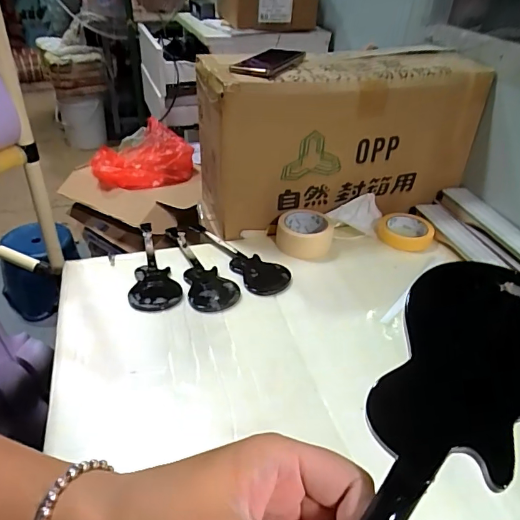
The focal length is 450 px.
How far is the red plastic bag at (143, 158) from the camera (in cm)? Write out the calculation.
Opposite edges: (90, 162), (193, 162)
Physical size ≈ 28.1 cm
Size in pixels = 193 − 90 = 103 px
Depth = focal length × physical size ÷ size in pixels = 450 × 28.1 ÷ 103 = 122.8 cm
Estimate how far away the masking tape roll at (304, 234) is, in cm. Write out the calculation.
Opposite edges: (275, 234), (333, 234)
Physical size ≈ 10.8 cm
Size in pixels = 333 − 275 = 58 px
Depth = focal length × physical size ÷ size in pixels = 450 × 10.8 ÷ 58 = 83.8 cm
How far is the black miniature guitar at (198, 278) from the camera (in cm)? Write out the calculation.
Opposite edges: (166, 230), (238, 301)
Physical size ≈ 17.3 cm
Size in pixels = √((238 − 166)² + (301 − 230)²) = 101 px
Depth = focal length × physical size ÷ size in pixels = 450 × 17.3 ÷ 101 = 77.1 cm
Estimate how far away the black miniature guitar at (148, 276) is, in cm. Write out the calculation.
Opposite edges: (140, 224), (179, 303)
Physical size ≈ 15.0 cm
Size in pixels = √((179 − 140)² + (303 − 224)²) = 88 px
Depth = focal length × physical size ÷ size in pixels = 450 × 15.0 ÷ 88 = 76.7 cm
